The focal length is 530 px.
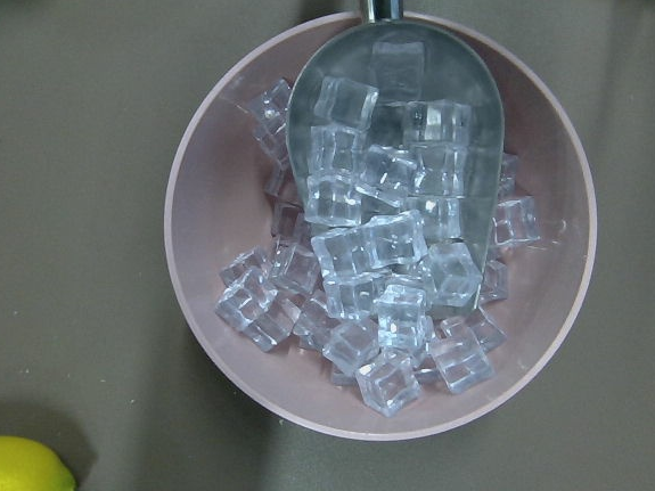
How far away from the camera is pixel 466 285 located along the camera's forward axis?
0.829 feet

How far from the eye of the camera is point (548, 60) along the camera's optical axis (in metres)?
0.343

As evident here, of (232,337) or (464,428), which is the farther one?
(464,428)

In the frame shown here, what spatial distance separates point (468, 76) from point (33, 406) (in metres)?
0.335

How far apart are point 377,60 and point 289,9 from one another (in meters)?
0.129

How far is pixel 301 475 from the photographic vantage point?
34.2cm

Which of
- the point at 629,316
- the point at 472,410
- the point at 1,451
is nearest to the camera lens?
the point at 472,410

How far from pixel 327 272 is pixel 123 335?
0.166 meters

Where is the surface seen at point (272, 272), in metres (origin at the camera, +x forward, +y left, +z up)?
(0.288, 0.030, -0.015)

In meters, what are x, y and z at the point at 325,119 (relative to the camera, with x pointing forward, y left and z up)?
(0.254, 0.001, 0.061)

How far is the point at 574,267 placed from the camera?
0.252 meters

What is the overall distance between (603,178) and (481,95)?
0.493 feet

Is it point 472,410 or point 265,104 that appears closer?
point 472,410

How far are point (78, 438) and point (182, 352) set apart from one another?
9.1 centimetres

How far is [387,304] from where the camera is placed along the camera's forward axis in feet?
0.836

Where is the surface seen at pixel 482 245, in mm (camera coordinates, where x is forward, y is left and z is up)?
(251, -73, 0)

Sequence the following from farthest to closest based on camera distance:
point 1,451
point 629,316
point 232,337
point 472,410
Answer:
point 629,316 > point 1,451 > point 232,337 > point 472,410

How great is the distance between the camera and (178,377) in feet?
1.130

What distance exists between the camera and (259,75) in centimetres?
26.2

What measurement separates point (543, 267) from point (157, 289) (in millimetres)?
236

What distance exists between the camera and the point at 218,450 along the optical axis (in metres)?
0.343

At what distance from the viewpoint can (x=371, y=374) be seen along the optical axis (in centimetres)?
26.6

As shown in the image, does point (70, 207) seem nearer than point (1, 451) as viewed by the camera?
No
